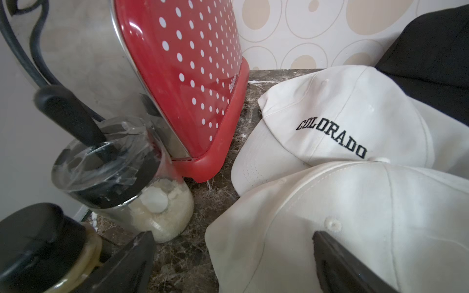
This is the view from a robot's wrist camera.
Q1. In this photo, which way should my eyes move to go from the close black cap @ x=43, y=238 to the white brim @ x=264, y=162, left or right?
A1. right

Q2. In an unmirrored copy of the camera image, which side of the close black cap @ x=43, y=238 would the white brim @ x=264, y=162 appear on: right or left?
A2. right

